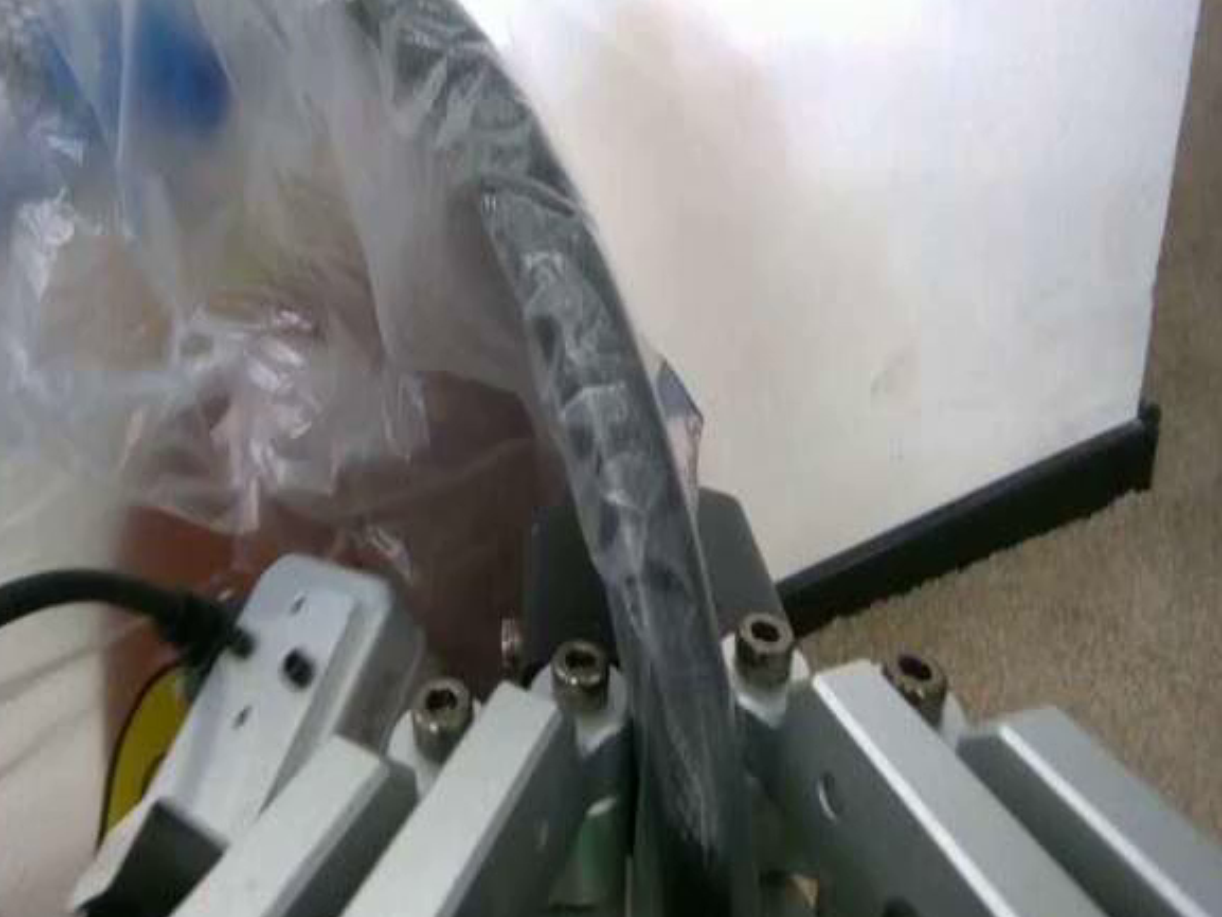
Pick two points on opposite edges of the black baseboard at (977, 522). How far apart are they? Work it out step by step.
Actual span ≈ 4.3 cm
Opposite edges: (966, 498), (992, 552)
Span in the image = √((992 − 966)² + (552 − 498)²) = 60 px
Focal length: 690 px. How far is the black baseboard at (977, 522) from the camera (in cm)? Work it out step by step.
Distance from the camera = focal length × actual span / span in the image = 690 × 4.3 / 60 = 49.5 cm
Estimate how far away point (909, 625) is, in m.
0.515
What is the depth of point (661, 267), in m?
0.400
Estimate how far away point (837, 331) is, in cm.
43.4
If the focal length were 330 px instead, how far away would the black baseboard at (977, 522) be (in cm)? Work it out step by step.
Distance from the camera = focal length × actual span / span in the image = 330 × 4.3 / 60 = 23.6 cm
